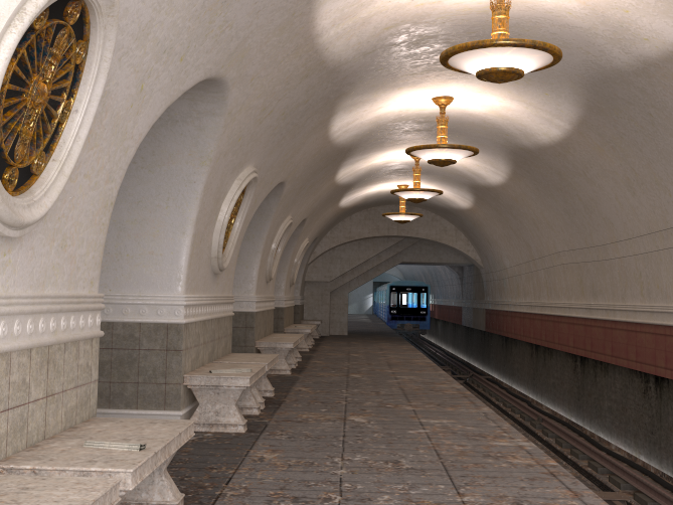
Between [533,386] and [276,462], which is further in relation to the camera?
[533,386]

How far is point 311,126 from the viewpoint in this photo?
36.0 feet

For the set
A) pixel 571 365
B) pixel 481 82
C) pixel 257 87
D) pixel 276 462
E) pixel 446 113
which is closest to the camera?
pixel 276 462

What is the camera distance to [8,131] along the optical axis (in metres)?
3.58

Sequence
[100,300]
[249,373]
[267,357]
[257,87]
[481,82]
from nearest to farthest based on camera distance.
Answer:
[100,300] → [257,87] → [249,373] → [267,357] → [481,82]

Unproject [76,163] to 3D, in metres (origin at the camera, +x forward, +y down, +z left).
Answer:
(4.56, -0.46, 1.34)

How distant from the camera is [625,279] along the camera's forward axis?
1328cm

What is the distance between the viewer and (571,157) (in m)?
12.8

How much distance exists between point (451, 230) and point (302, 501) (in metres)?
21.6

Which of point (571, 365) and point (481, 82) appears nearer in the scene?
point (481, 82)

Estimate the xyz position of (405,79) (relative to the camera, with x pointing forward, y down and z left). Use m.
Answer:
(11.00, -2.13, -0.86)

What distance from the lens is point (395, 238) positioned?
27514 mm

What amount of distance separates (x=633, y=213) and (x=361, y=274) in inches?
667

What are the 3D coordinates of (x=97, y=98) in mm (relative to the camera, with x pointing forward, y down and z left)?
(4253, -744, 1153)

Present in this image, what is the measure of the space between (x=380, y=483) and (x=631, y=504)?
5.52 meters

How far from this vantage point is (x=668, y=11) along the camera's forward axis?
24.4ft

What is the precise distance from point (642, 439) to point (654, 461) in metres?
0.55

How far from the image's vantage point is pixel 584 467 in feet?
41.1

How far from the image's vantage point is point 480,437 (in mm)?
8190

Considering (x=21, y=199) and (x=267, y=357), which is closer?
(x=21, y=199)

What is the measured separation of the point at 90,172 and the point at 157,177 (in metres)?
3.09

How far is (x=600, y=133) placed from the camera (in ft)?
36.8

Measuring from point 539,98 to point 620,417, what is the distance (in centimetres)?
553
